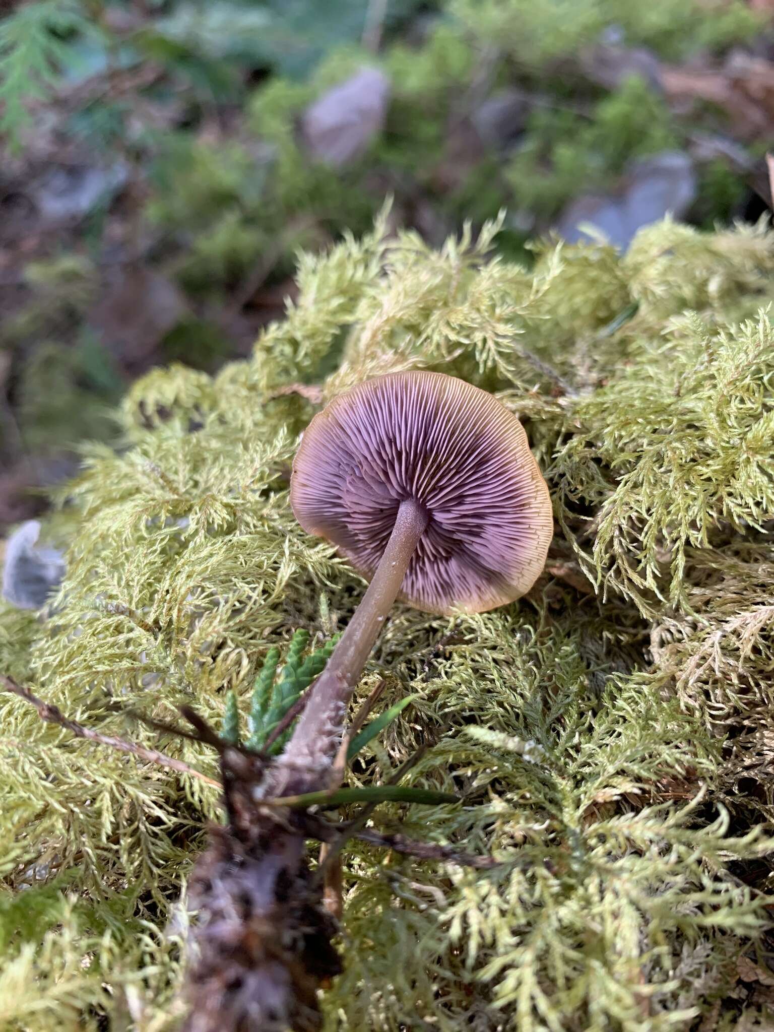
Query: How wide must the gripper open to fit around the mushroom at (420,508)? Tell me briefly.
Result: It measures about 4 cm.
Query: Depth reading at the conifer sprig at (275,694)? Tell me briefly.
Result: Roughly 10 cm from the viewpoint.
Query: Find which of the brown twig at (333,781) and the mushroom at (420,508) lies farther from the camera. Tell me briefly.
Result: The mushroom.
